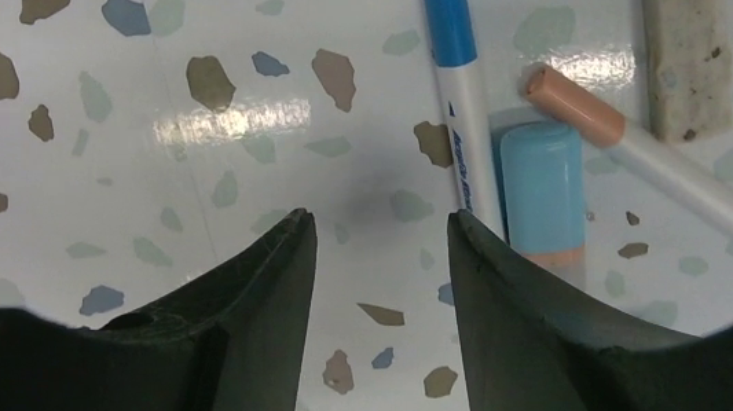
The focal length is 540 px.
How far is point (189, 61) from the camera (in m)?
0.171
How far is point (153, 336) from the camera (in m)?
0.064
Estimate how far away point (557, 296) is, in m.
0.087
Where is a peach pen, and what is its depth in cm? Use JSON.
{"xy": [552, 92], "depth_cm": 16.3}
